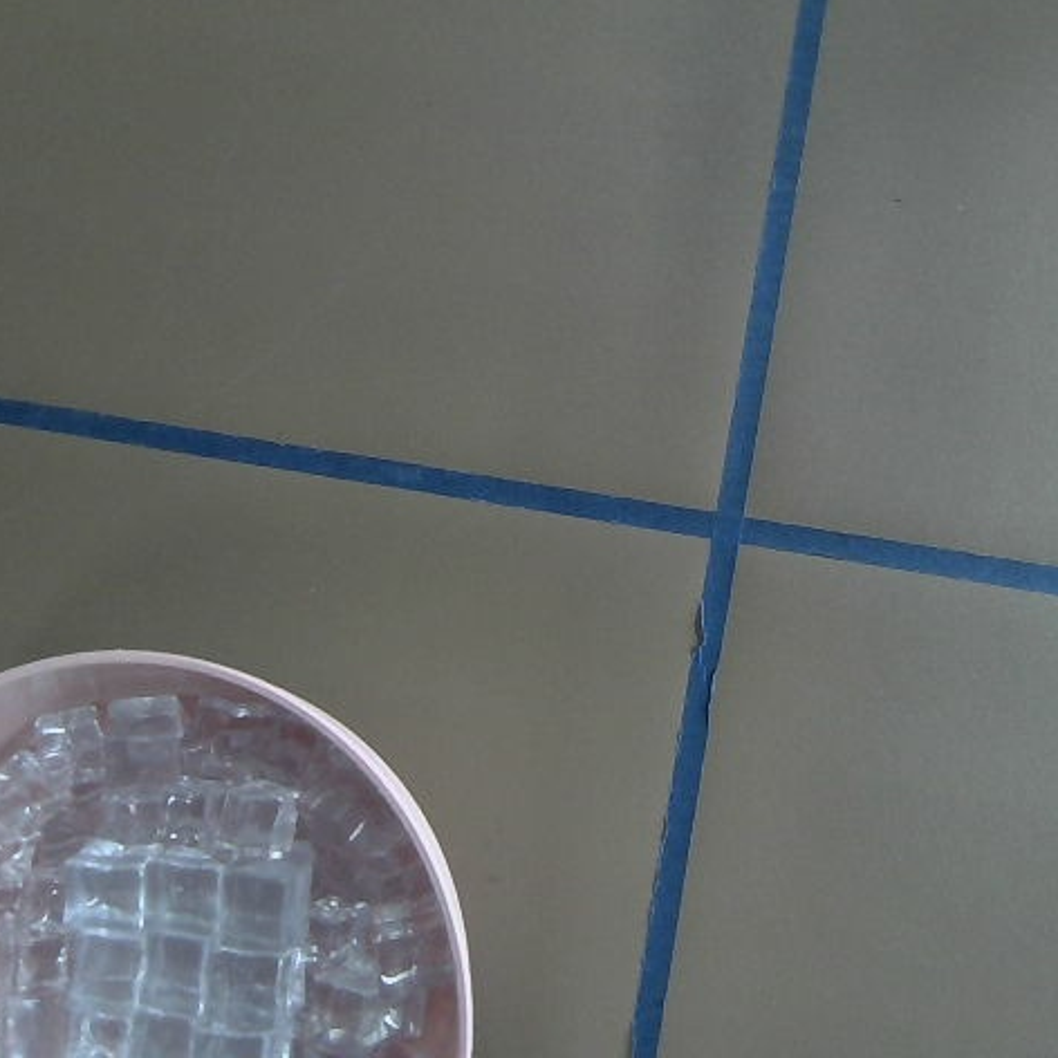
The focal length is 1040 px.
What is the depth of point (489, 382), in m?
0.40
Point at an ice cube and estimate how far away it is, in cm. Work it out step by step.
Position in the image: (265, 891)
Edges: (263, 949), (267, 859)
Size in the image = √((267 − 263)² + (949 − 859)²) = 90 px
Actual size ≈ 2.7 cm
Distance = focal length × actual size / size in the image = 1040 × 2.7 / 90 = 31.2 cm
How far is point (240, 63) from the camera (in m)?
0.41
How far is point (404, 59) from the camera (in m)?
0.41
